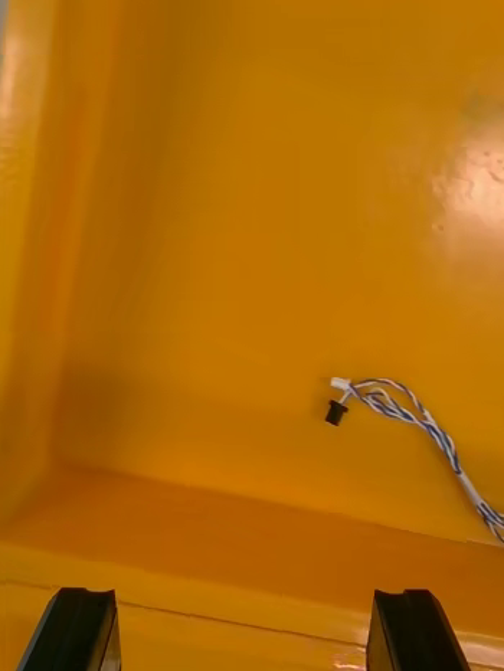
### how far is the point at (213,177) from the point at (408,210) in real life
approx. 8.7 centimetres

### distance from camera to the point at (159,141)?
approx. 24.3 centimetres

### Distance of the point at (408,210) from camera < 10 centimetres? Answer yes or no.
no

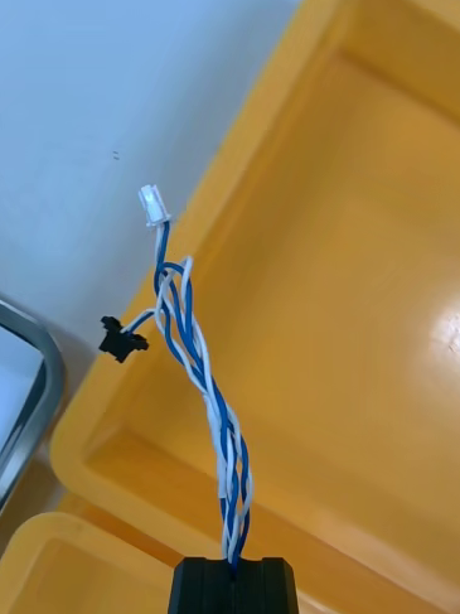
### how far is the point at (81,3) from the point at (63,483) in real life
approx. 27.9 centimetres

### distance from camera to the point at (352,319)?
approx. 30.9 centimetres

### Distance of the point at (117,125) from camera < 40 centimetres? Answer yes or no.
yes

